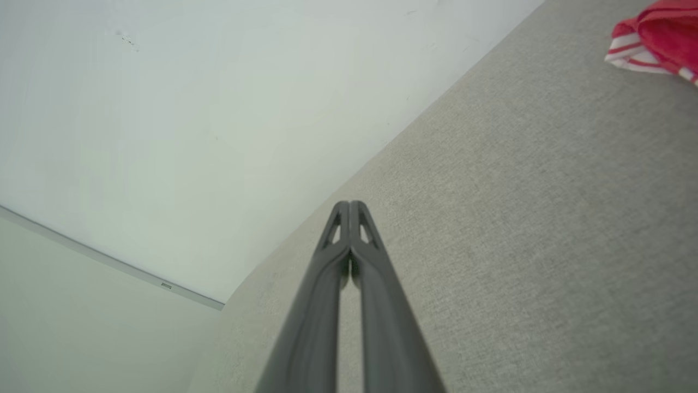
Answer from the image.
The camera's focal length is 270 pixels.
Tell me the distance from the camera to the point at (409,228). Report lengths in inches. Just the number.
10.8
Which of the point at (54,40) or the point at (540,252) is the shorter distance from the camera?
point at (540,252)
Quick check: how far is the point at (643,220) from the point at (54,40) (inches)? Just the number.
36.9
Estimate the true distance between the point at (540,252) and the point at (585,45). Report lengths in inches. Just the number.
8.0
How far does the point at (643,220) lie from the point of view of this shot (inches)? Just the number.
5.3
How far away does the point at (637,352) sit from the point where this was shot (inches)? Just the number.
4.5
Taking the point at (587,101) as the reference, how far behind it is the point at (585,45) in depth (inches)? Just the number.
1.2
